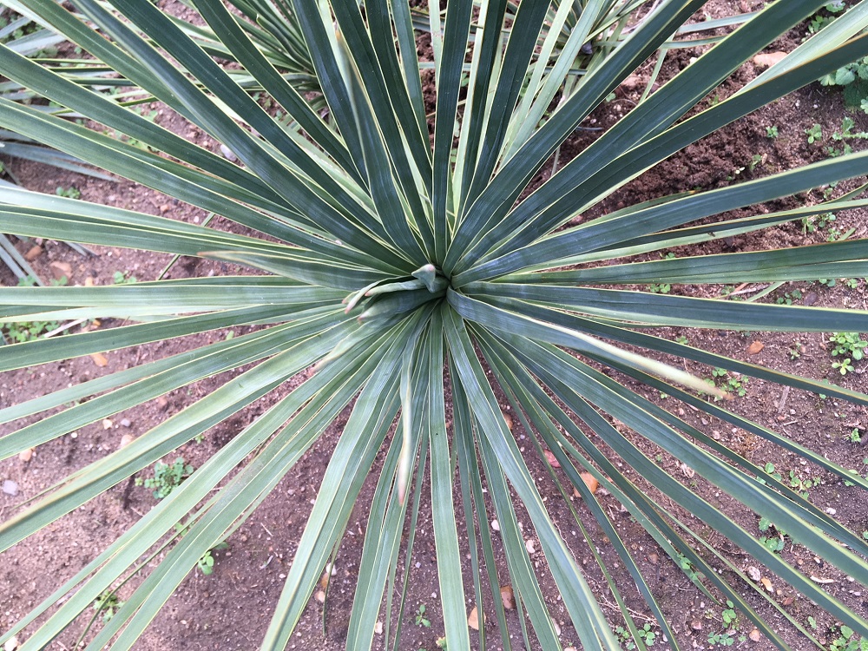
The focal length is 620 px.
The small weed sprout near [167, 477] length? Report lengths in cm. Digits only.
5.5
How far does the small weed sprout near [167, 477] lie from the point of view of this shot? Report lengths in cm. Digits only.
58.5
